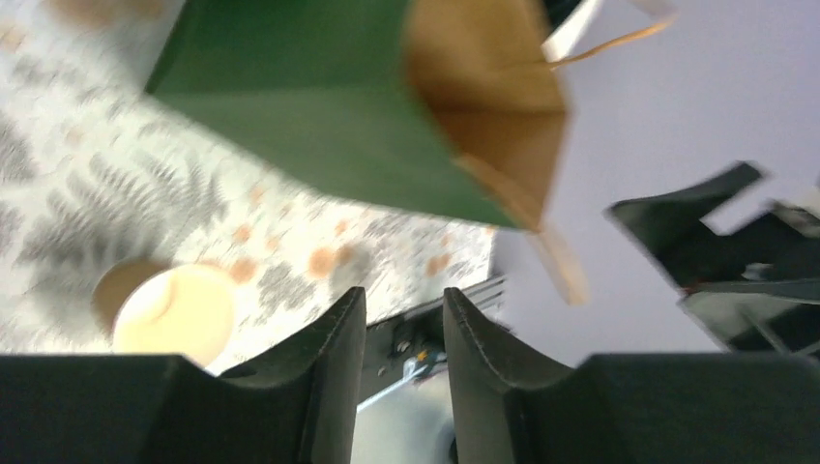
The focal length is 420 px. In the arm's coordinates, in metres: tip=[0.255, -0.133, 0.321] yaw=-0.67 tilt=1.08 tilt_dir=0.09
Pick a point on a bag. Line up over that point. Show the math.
Bag: pixel (391, 96)
Going straight down, the gripper lands at: (98, 209)
Error right in the picture: about 0.038 m
Error up in the picture: about 0.072 m
Picture right, in the arm's axes = (cos(yaw), sin(yaw)) = (cos(-0.67), sin(-0.67)) = (0.784, -0.621)
Picture up, in the arm's axes = (-sin(yaw), cos(yaw)) = (0.621, 0.784)
Move = error right * picture right + error up * picture up = 0.038 * (0.784, -0.621) + 0.072 * (0.621, 0.784) = (0.075, 0.033) m
Goal = tip + move = (0.255, -0.133) + (0.075, 0.033) = (0.330, -0.100) m
Distance to move = sqrt(0.075^2 + 0.033^2) = 0.082 m
Lined up before the move (within 0.02 m)? 0.082 >= 0.02, so no
